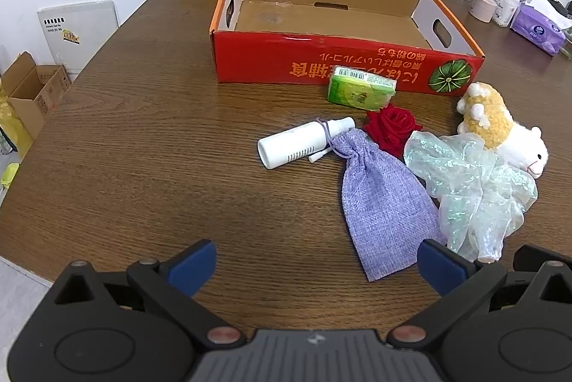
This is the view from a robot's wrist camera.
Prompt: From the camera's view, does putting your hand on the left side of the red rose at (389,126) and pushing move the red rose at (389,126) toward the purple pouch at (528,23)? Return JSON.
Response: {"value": "yes"}

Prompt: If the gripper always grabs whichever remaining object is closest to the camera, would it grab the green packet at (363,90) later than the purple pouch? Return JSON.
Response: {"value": "no"}

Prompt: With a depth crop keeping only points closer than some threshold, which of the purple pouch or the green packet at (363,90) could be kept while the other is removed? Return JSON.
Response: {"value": "the green packet"}

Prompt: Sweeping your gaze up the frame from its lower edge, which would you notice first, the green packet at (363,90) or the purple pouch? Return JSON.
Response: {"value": "the green packet"}

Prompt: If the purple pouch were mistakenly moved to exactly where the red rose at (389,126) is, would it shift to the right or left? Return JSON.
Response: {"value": "left"}

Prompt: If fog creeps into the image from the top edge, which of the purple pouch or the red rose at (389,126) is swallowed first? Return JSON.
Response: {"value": "the purple pouch"}

